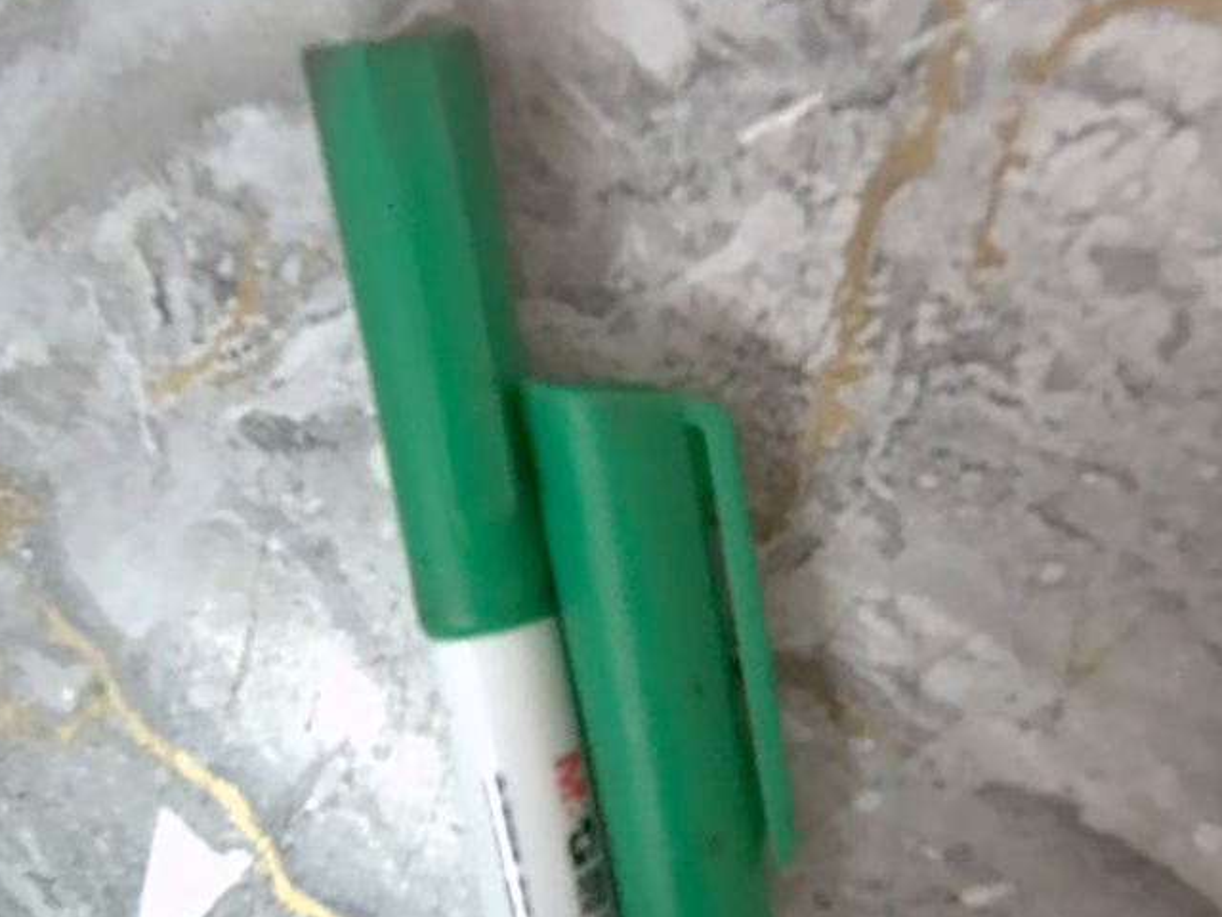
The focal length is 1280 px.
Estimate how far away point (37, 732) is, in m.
0.119
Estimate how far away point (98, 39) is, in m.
0.106
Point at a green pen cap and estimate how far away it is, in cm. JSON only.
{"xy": [638, 463], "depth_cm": 8.5}
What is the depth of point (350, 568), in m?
0.106
